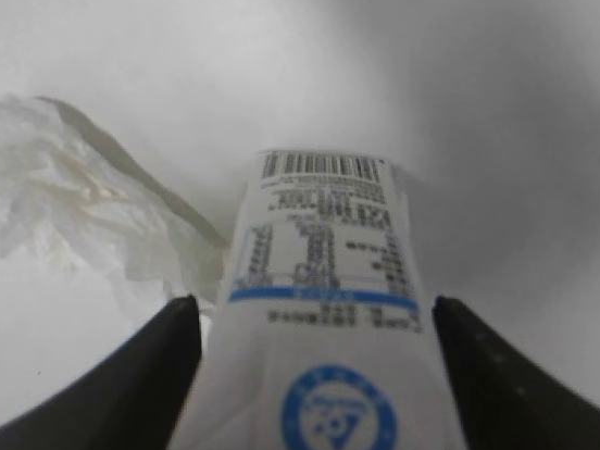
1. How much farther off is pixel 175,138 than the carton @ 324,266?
6.3 centimetres
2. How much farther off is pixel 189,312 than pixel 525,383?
2.7 centimetres
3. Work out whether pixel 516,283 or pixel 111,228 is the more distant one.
Pixel 516,283
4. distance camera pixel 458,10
13.8 centimetres
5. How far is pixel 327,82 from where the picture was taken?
14.8 centimetres
